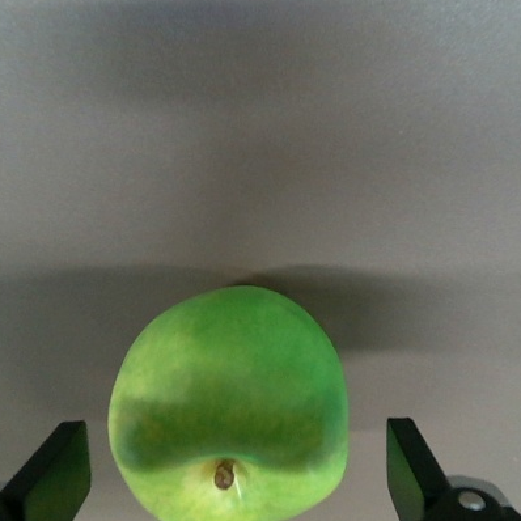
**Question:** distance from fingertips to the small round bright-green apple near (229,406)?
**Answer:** around 0.8in

